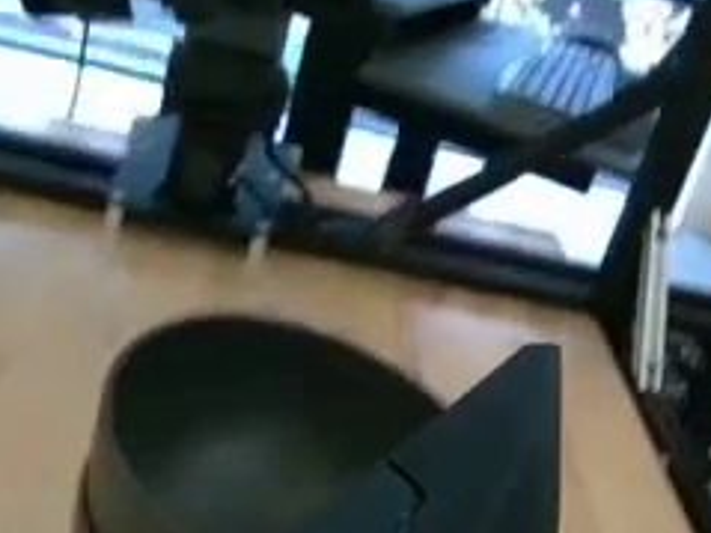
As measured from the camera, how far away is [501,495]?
7.1 cm

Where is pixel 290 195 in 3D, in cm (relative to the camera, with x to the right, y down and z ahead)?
(-5.1, -6.1, 85.0)

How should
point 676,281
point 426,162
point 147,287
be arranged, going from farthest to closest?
point 426,162 > point 676,281 > point 147,287

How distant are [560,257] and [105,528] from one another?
633 mm

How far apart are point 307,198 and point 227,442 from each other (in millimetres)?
455

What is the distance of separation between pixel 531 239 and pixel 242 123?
0.308m

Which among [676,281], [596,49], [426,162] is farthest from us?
[596,49]

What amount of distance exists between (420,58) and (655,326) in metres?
0.595

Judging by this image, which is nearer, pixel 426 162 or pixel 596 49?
pixel 426 162

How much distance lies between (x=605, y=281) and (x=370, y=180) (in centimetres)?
38.8

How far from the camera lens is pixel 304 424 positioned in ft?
1.388

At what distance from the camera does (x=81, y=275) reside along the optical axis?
0.724 meters

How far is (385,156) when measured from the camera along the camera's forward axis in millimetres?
1150

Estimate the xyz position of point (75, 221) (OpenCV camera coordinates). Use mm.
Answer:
(-204, -35, 790)

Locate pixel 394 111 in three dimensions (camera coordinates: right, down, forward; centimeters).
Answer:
(4.8, -18.1, 114.0)

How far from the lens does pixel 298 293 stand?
0.776m

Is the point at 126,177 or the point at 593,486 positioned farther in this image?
the point at 126,177

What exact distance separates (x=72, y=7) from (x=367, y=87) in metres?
0.632

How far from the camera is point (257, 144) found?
0.855 m

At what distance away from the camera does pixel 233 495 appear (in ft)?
1.356

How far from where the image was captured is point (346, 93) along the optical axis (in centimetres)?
113.9

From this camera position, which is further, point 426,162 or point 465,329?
point 426,162

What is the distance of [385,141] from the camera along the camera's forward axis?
3.760 feet
